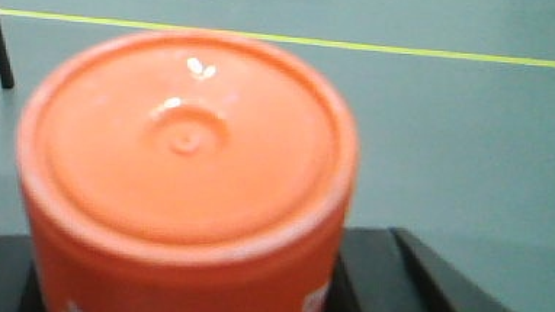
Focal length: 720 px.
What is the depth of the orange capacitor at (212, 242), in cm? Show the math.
Real span: about 3.7 cm
Endpoints: (32, 242), (340, 242)
Span in pixels = 340 - 32 = 308 px
Depth = focal length * real span / span in pixels = 720 * 3.7 / 308 = 8.6 cm
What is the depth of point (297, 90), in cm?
9.4
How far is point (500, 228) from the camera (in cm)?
173.0
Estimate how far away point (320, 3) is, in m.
3.118
